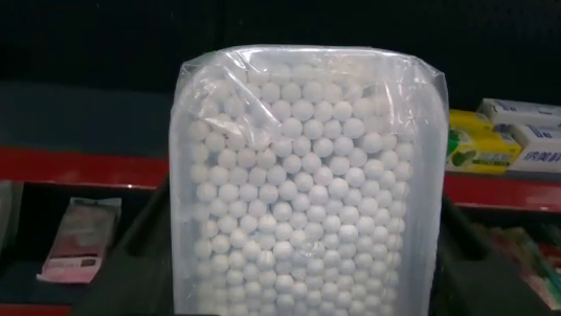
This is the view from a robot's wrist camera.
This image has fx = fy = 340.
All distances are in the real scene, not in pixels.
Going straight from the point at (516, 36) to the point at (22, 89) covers 33 inches.
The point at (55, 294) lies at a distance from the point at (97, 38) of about 20 inches.
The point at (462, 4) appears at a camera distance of 25 inches.
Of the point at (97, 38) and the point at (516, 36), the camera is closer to the point at (97, 38).
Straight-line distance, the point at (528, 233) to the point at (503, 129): 24 inches.
